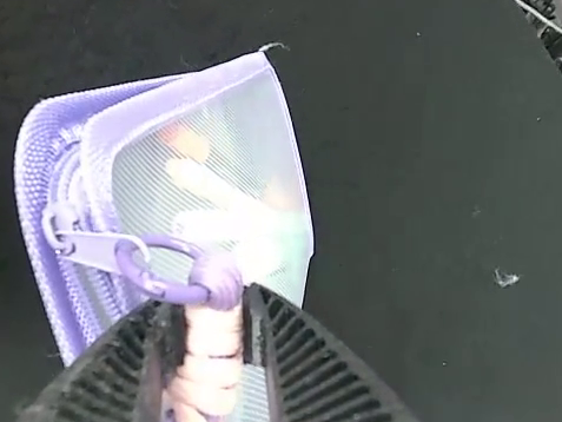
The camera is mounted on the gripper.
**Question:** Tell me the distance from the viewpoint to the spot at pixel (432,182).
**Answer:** 38.7 cm

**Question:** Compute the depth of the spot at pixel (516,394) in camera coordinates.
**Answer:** 40.5 cm

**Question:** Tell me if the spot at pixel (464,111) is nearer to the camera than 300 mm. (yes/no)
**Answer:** no

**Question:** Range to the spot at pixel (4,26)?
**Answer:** 26.9 cm

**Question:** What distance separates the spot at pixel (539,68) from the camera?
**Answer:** 45.0 cm

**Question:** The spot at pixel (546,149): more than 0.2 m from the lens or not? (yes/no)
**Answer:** yes

